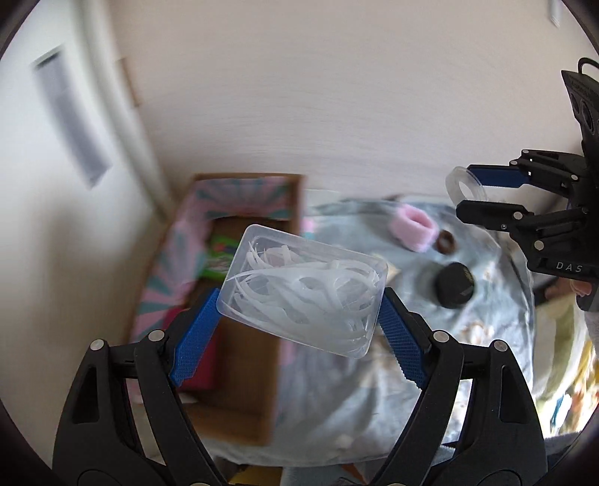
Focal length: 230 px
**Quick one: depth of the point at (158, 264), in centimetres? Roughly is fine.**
Looks like 25 centimetres.

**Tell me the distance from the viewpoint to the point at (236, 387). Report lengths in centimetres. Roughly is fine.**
Approximately 25 centimetres.

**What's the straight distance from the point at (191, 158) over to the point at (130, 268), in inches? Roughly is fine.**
8 inches or so.

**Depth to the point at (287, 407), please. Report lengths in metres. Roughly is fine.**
Estimated at 0.24 metres.

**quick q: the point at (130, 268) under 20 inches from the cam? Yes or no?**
yes

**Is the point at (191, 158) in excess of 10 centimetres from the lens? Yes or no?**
yes

